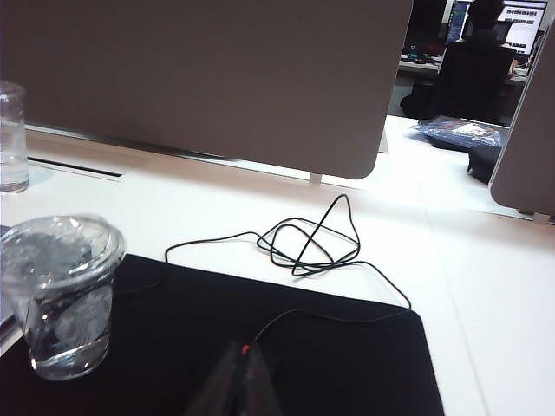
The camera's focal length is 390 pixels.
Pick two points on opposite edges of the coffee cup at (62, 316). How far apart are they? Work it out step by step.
Physical size ≈ 12.8 cm
Endpoints: (62, 215), (62, 380)
Size in the image = 380 - 215 = 165 px
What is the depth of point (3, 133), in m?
0.535
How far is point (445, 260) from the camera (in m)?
0.553
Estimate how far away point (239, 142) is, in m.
0.743
